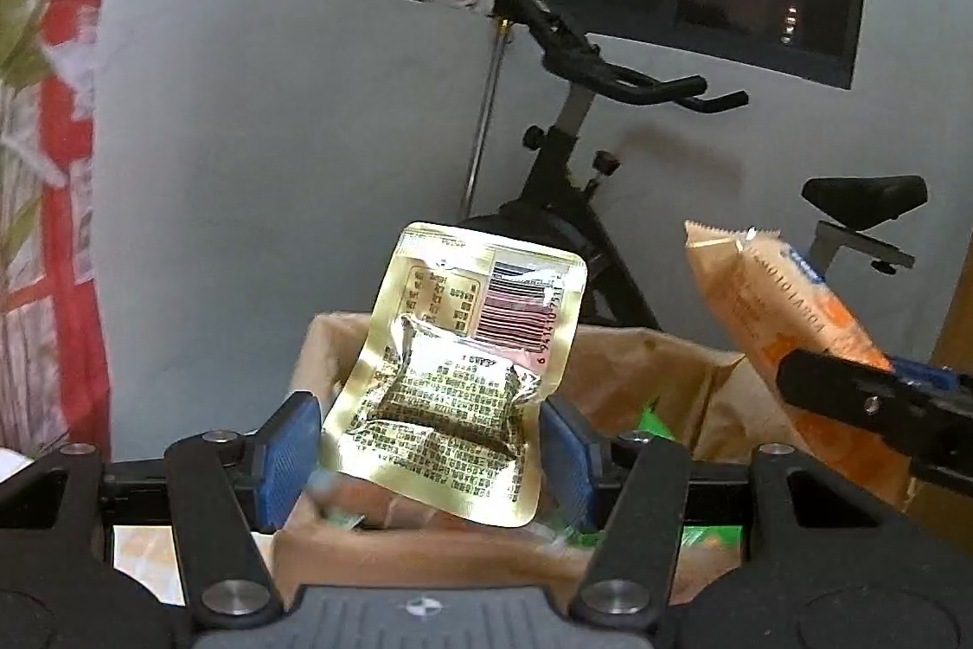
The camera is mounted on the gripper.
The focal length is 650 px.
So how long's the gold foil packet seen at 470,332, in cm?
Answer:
It measures roughly 6.8 centimeters.
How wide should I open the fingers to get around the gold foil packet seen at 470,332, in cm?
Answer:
It's about 4.8 centimeters across.
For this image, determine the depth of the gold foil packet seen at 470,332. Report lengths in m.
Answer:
The camera is 0.158 meters from the gold foil packet seen at 470,332.
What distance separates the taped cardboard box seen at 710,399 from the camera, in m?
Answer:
Around 0.412 meters.
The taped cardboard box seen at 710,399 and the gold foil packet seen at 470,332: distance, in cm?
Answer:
They're about 32.7 centimeters apart.
